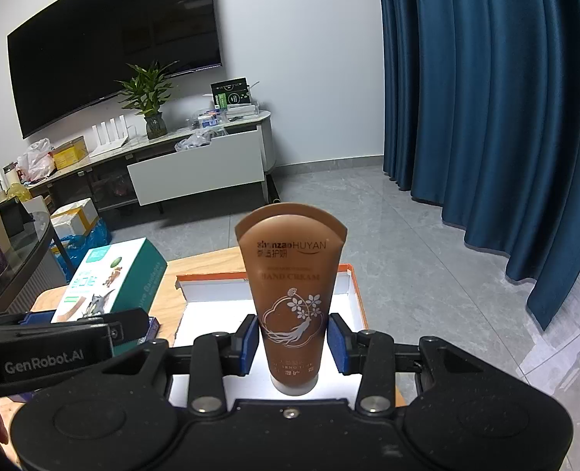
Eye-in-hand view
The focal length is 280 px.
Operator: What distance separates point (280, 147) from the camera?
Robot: Looks like 1.634 metres.
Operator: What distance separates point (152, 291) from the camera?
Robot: Looks like 0.166 metres.
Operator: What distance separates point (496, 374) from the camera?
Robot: Looks like 0.055 metres.
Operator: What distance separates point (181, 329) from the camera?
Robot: Looks like 0.332 metres.
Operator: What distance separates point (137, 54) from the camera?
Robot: Looks like 1.126 metres.
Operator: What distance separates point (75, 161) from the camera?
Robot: Looks like 1.241 metres.
